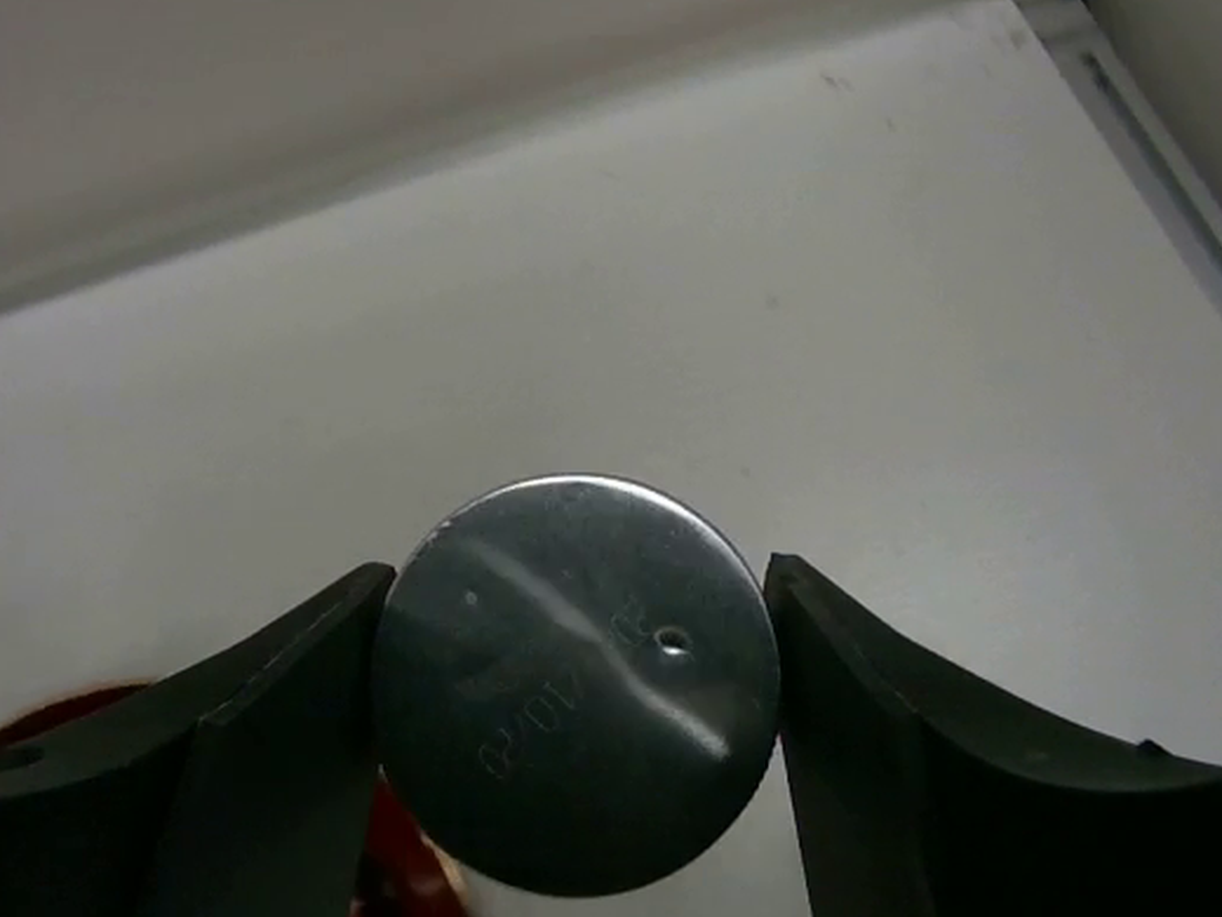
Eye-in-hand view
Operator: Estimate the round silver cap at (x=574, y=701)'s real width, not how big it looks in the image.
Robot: 52 mm
